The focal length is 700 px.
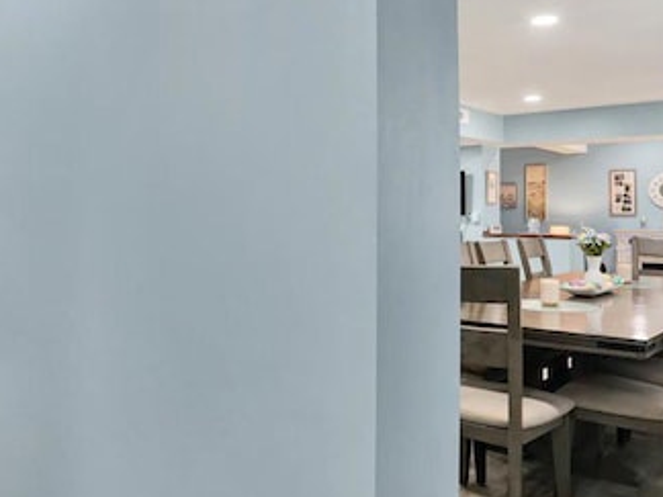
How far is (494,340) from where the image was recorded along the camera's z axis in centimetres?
274

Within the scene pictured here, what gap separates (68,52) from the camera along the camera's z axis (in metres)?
1.97

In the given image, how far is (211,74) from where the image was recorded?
159cm

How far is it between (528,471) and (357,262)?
2574 millimetres

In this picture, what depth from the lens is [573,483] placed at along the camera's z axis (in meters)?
3.42

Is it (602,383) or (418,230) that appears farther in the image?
(602,383)

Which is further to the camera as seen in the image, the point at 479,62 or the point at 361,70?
the point at 479,62

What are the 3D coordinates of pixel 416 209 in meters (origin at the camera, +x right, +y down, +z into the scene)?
(0.17, -0.08, 1.47)

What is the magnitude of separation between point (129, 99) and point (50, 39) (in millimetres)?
486

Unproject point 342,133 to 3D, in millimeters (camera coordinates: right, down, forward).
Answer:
(17, -223, 1373)

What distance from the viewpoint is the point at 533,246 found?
8414 millimetres

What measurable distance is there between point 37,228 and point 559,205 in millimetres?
11119

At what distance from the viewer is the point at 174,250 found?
5.51 feet

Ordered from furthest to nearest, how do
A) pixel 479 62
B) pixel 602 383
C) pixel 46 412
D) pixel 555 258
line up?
pixel 555 258 > pixel 479 62 > pixel 602 383 > pixel 46 412

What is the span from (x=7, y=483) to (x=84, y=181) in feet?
3.68

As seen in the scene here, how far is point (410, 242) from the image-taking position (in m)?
1.45

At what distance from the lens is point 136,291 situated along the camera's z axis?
1783mm

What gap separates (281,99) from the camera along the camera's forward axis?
1.47m

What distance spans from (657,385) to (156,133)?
2734 millimetres

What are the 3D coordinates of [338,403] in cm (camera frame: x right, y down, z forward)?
(1, 31, 140)

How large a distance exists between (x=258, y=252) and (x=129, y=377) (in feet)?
1.89

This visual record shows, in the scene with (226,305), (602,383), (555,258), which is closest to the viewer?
(226,305)

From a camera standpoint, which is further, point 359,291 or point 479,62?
point 479,62
